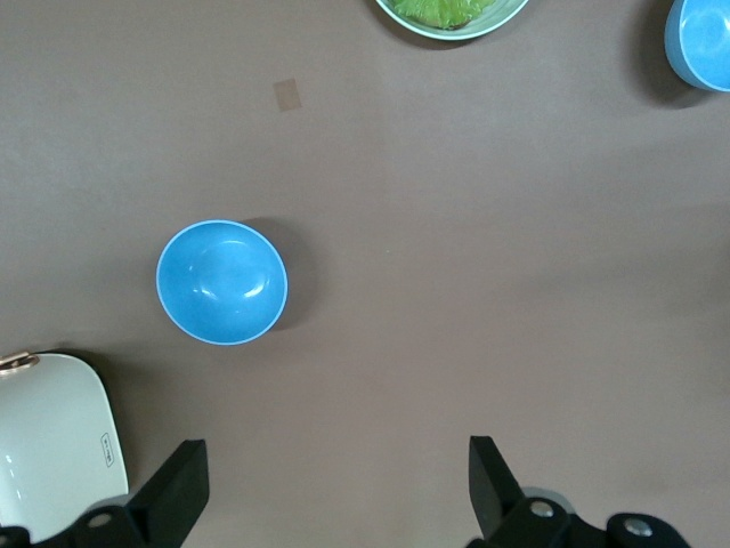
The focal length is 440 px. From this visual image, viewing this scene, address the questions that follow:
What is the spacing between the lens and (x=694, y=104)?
1.619ft

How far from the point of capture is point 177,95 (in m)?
0.462

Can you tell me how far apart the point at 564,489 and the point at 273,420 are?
0.412 m

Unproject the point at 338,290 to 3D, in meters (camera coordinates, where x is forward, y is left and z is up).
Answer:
(0.524, 0.036, -0.014)

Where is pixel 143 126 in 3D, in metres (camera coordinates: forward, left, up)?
(0.467, 0.240, 0.163)

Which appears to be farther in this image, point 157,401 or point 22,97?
point 157,401

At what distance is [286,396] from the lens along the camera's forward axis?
1.814 ft

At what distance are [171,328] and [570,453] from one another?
54.5 centimetres

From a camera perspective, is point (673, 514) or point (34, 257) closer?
point (34, 257)

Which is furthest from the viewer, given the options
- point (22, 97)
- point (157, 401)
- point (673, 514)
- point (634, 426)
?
point (673, 514)

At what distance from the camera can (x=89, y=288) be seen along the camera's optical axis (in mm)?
506

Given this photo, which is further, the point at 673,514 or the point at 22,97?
the point at 673,514

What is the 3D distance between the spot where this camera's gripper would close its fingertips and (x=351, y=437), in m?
0.432

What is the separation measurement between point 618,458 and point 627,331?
0.612ft

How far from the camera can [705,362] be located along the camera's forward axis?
0.574m

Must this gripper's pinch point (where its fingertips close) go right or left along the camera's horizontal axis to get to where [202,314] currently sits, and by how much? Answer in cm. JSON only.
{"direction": "left", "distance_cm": 17.4}

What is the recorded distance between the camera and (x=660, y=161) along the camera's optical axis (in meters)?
0.507

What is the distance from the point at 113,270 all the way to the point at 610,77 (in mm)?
598

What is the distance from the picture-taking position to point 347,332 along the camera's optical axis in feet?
1.762

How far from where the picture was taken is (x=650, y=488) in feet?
2.031

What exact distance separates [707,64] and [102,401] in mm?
767

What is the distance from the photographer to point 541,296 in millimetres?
539

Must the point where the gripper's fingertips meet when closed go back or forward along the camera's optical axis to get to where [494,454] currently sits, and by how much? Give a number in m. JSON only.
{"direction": "back", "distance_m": 0.032}

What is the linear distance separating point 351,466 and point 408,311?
0.226 m

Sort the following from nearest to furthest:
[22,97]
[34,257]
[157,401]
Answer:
1. [22,97]
2. [34,257]
3. [157,401]

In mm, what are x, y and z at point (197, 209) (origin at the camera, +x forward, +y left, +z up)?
(492, 191, 78)

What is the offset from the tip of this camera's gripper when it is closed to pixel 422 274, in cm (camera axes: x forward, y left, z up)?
(36.0, -7.4, 6.7)
